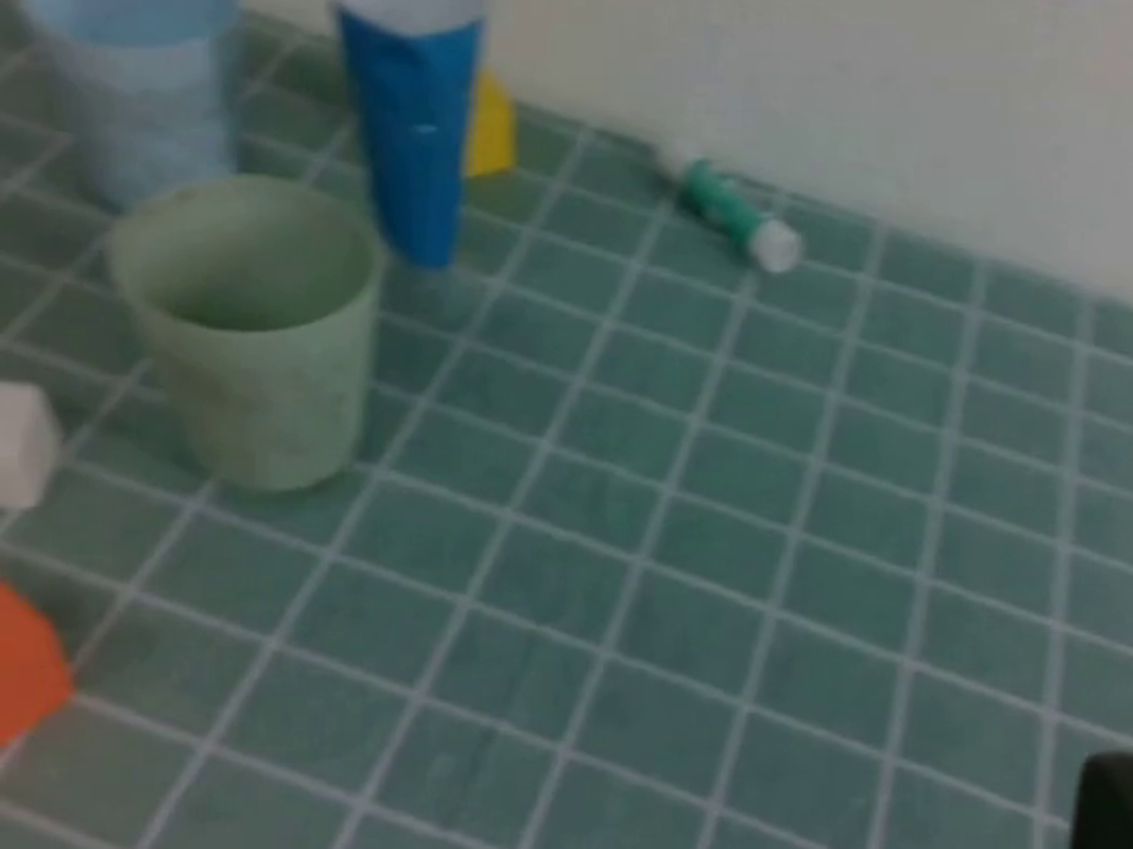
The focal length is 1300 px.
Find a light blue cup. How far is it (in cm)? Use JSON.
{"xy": [134, 31], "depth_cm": 51.7}
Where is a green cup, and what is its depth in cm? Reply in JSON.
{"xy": [246, 276], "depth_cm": 45.1}
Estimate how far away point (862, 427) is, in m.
0.53
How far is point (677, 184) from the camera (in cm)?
61.4
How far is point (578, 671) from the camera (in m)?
0.42
